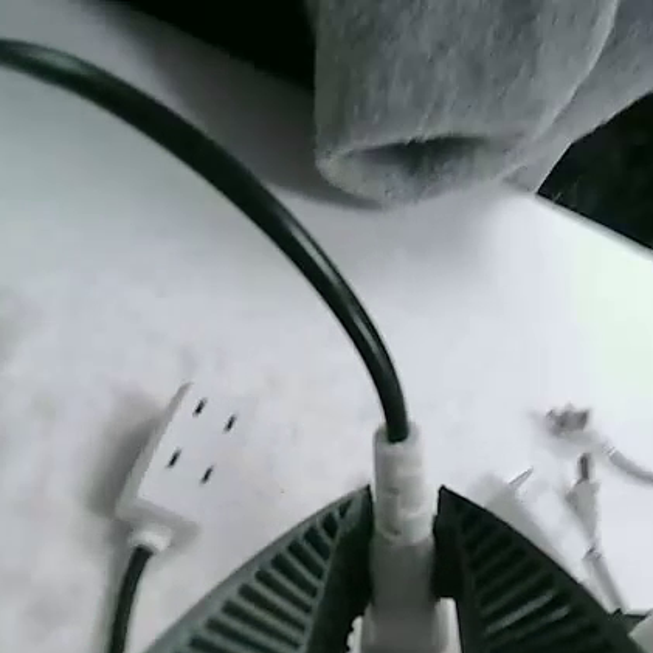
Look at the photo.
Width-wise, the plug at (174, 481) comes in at 0.031 meters.
